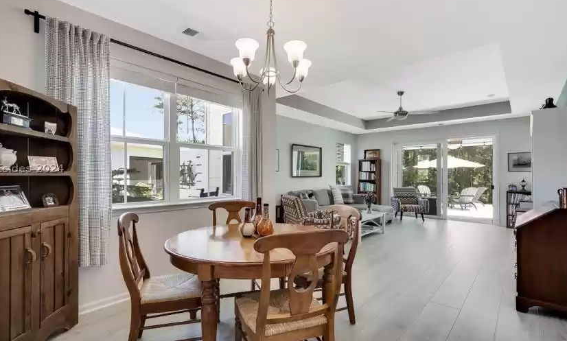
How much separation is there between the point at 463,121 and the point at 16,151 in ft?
25.5

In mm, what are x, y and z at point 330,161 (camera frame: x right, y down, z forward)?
(1254, -241, 7787)

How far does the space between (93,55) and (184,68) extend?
91 cm

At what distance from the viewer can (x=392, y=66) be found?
343cm

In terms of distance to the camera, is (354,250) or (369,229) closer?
(354,250)

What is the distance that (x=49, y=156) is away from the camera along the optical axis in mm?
2156

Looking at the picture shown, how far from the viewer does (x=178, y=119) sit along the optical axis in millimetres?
3196

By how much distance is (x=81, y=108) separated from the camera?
2281mm

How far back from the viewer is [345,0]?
2.21m

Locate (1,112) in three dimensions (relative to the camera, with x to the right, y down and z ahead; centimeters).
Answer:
(-181, -38, 185)

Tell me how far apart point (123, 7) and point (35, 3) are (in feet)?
1.96

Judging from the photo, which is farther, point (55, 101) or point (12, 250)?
point (55, 101)

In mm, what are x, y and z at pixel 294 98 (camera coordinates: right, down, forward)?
(213, -1371, 5518)

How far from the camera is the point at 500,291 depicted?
291 cm

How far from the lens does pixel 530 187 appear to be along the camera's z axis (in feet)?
20.6

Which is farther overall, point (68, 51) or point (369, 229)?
point (369, 229)

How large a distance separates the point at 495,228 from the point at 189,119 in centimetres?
653

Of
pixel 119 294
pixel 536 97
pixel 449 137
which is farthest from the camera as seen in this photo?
pixel 449 137

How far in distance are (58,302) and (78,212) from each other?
2.07 ft

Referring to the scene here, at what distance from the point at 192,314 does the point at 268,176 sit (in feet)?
6.88

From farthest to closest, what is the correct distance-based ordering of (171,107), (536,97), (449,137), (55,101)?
(449,137) > (536,97) > (171,107) > (55,101)

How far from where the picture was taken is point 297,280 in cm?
250

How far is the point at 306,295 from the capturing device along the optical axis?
1.47 meters
